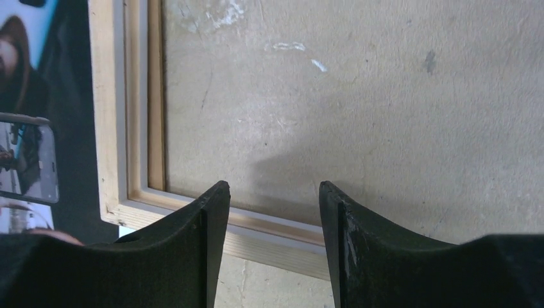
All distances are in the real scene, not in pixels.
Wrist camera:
- Between the point at column 117, row 69 and the point at column 263, row 295, how far is it? Write numbers in words.
- Seventeen centimetres
- Which object lies further away from the lens, the point at column 263, row 295 or the point at column 117, row 69?
- The point at column 263, row 295
- What distance is the point at column 221, row 125 from the camera at? Write numbers in words.
- Seventeen centimetres
